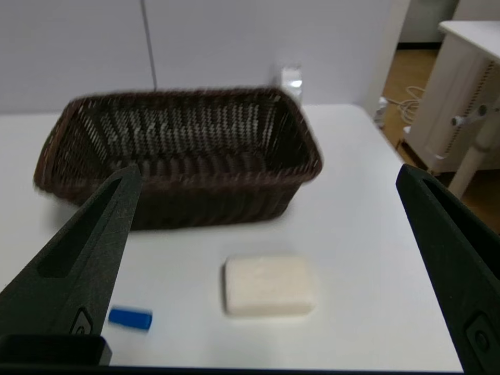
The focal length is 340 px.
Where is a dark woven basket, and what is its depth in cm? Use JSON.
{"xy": [218, 144], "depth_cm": 51.5}
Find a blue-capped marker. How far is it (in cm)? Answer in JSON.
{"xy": [130, 318], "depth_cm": 31.5}
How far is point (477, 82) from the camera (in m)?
1.305
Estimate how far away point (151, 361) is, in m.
0.299
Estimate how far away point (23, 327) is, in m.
0.066
